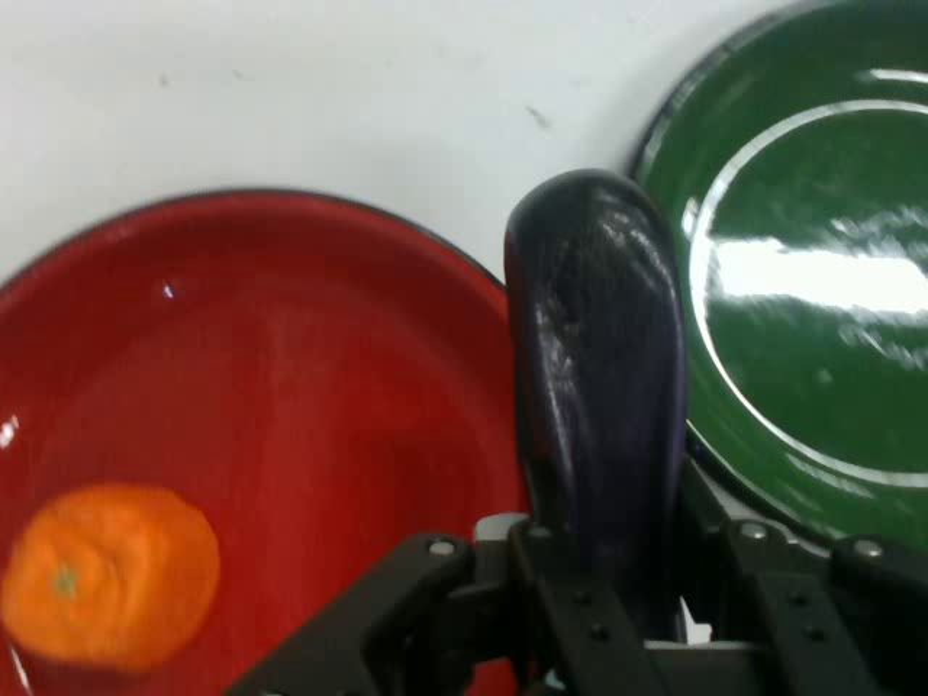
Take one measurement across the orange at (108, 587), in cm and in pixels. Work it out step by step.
Real size ≈ 5.6 cm
Edge pixels: (98, 668), (123, 484)
Size in the image = √((123 − 98)² + (668 − 484)²) = 186 px
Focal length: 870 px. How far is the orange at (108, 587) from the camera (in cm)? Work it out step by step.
Depth = focal length × real size / size in the image = 870 × 5.6 / 186 = 26.2 cm
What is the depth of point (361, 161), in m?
0.350
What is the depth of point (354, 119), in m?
0.354
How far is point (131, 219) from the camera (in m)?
0.306
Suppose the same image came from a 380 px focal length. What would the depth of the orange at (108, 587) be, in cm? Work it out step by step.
Depth = focal length × real size / size in the image = 380 × 5.6 / 186 = 11.4 cm
